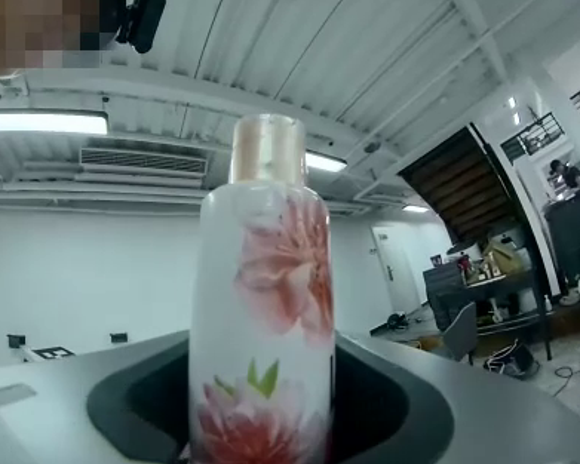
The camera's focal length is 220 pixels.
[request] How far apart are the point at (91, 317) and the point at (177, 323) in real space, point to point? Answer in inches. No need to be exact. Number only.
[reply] 38
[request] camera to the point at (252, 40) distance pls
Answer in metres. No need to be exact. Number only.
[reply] 1.30
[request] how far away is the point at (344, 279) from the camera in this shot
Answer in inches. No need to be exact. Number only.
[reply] 151
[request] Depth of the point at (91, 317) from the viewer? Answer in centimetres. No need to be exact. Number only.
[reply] 178
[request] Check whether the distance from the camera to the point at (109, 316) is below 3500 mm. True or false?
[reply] true
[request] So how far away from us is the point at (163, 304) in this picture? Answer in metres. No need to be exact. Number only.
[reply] 2.26
